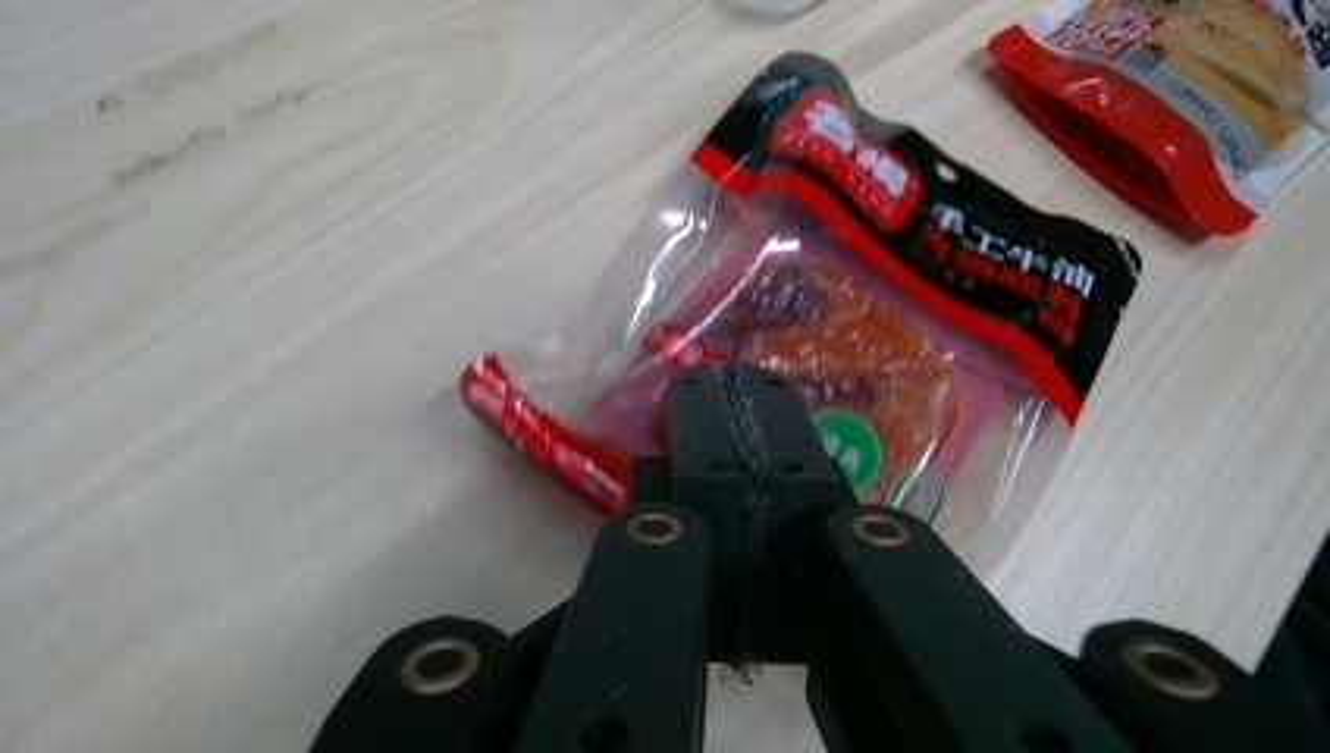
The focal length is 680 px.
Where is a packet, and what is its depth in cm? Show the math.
Position in the image: (832, 261)
Endpoints: (633, 236), (1039, 480)
Apparent span = √((1039 - 633)² + (480 - 236)²) = 474 px
Physical span ≈ 11.6 cm
Depth = focal length · physical span / apparent span = 680 · 11.6 / 474 = 16.6 cm
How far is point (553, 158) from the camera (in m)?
0.184
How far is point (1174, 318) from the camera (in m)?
0.187
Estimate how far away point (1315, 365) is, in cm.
18.6
